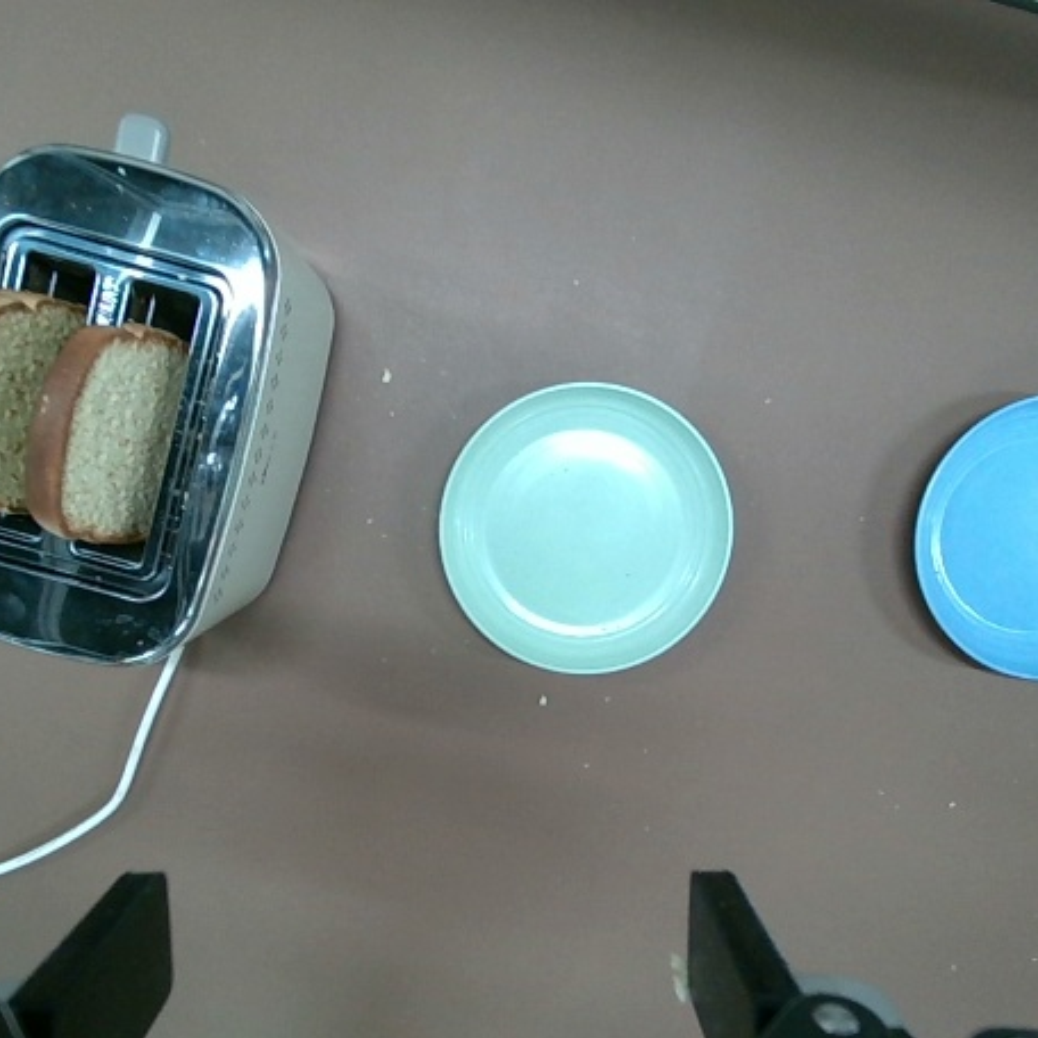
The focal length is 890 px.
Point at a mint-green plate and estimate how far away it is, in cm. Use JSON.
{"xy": [588, 506], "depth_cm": 61.2}
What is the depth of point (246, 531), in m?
0.496
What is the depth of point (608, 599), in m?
0.619
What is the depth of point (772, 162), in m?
0.592
